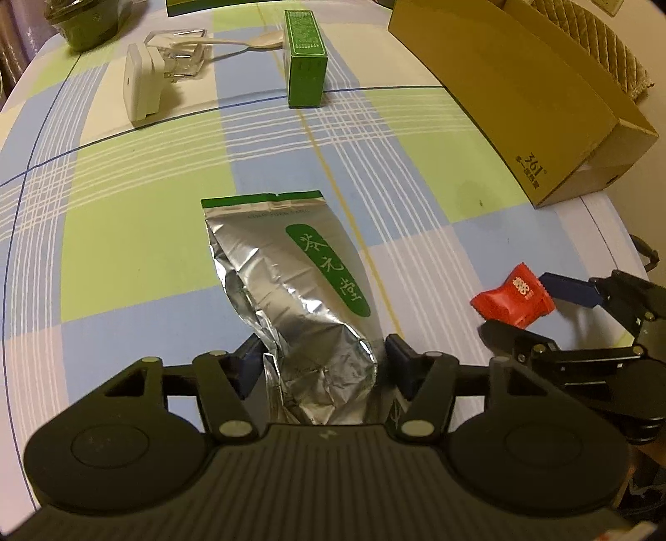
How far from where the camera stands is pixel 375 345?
0.127 m

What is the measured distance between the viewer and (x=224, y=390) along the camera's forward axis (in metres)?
0.076

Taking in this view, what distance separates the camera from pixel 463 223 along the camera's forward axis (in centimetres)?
22.8

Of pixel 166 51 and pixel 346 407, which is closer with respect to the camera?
pixel 346 407

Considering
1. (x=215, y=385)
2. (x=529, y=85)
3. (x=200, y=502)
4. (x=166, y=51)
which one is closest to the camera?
(x=200, y=502)

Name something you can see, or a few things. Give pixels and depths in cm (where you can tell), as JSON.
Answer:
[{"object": "clear plastic case", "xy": [182, 52]}, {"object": "green carton", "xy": [306, 62], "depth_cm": 21.3}, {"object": "checked tablecloth", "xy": [124, 232], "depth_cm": 18.5}, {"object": "white plug adapter", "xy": [141, 83], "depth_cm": 19.0}, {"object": "white spoon", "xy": [253, 43], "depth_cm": 28.7}, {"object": "silver foil pouch", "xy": [300, 291], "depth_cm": 13.0}]

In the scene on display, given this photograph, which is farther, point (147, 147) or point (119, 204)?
point (147, 147)

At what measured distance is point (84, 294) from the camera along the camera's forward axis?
16.3 centimetres

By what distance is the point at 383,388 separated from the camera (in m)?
0.125

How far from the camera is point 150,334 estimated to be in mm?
161

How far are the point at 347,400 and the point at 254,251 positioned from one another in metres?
0.077

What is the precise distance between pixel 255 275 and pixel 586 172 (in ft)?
0.952

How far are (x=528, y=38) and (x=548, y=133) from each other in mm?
91

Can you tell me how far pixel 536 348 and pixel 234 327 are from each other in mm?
174

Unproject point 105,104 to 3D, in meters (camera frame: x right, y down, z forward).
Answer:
(-0.236, -0.171, 0.233)

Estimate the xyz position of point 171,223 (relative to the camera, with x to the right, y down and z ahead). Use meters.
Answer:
(-0.108, -0.029, 0.194)

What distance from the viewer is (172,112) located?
237 millimetres

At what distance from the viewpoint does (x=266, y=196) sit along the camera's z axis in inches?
6.30
